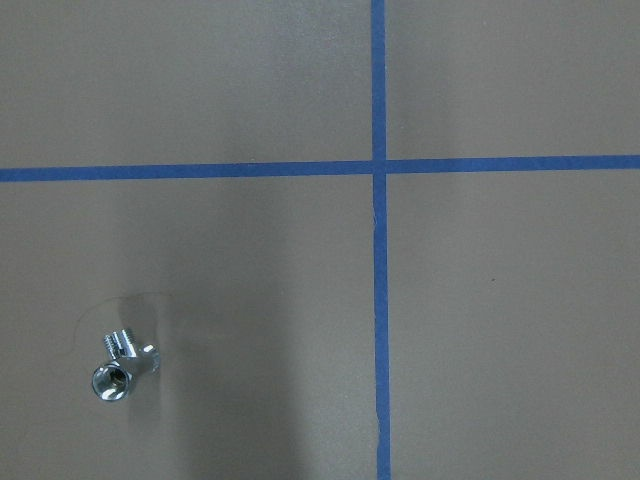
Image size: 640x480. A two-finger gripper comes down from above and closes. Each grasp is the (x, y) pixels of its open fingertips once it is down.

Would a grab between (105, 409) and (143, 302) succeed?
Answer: Yes

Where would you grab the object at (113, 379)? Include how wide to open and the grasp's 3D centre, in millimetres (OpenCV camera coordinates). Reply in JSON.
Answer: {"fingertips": [[87, 372], [171, 357]], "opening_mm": 59, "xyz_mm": [-130, 86, 313]}

